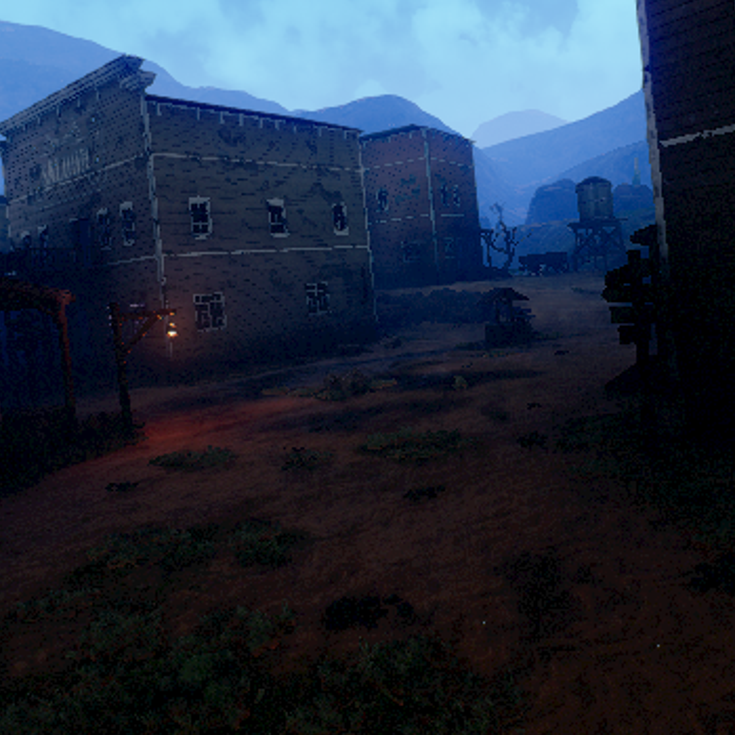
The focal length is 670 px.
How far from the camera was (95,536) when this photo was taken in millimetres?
10638

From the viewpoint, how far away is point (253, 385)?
2381cm

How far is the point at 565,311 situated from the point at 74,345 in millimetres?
24256

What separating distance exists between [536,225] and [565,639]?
68566mm

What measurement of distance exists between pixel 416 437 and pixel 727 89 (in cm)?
842

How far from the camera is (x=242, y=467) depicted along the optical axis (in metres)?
13.5

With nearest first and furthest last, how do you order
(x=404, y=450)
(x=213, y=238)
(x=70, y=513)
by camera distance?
(x=70, y=513) < (x=404, y=450) < (x=213, y=238)

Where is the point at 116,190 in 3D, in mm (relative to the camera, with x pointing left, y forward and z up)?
(10337, 28109, 7492)

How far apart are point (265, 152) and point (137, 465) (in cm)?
1951

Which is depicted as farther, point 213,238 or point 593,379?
point 213,238

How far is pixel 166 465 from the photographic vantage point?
14330 mm

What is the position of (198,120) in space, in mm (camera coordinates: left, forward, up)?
(6993, 27556, 10365)

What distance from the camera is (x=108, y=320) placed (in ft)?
99.1

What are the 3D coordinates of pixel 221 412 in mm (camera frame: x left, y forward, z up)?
(4029, 19631, -1146)

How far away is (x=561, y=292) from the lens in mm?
39550

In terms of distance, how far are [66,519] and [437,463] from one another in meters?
6.12

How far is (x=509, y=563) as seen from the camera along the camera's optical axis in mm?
7702

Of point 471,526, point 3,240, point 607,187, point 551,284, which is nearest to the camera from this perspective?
point 471,526

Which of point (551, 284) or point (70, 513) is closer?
point (70, 513)

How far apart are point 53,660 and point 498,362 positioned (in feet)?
57.1

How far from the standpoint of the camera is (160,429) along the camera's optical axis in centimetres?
1816

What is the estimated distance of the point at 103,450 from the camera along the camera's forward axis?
1638 centimetres
